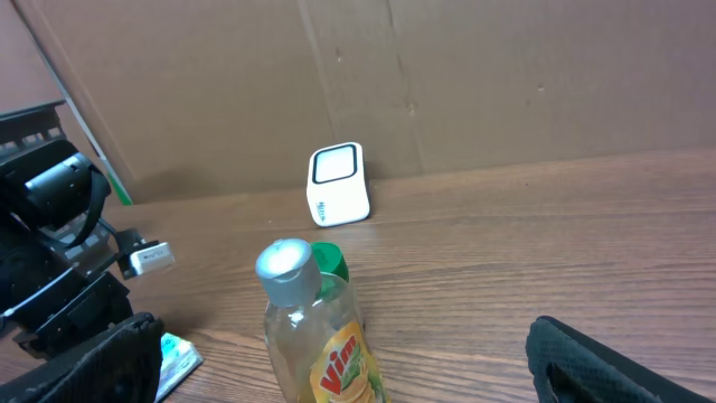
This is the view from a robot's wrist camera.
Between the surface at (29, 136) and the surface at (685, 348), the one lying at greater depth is the surface at (29, 136).
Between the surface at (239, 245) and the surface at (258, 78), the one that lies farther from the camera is the surface at (258, 78).
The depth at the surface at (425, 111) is 589 mm.
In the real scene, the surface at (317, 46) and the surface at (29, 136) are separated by 472 mm, point to point.
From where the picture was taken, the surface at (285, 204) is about 684 mm away.
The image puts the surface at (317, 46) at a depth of 599 mm.
